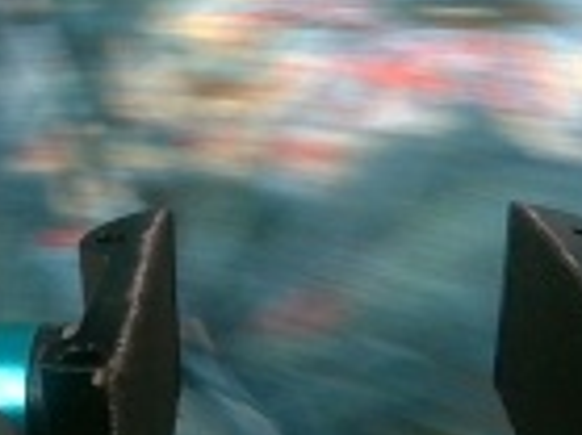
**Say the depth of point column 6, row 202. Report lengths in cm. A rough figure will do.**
16 centimetres

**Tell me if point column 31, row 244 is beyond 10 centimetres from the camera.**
Yes

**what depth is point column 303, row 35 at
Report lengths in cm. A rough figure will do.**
18 centimetres

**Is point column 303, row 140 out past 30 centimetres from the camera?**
No

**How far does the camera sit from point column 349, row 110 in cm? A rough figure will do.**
17 centimetres

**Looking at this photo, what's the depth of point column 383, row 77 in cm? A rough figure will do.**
17 centimetres

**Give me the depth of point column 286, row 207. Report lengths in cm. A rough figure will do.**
16 centimetres

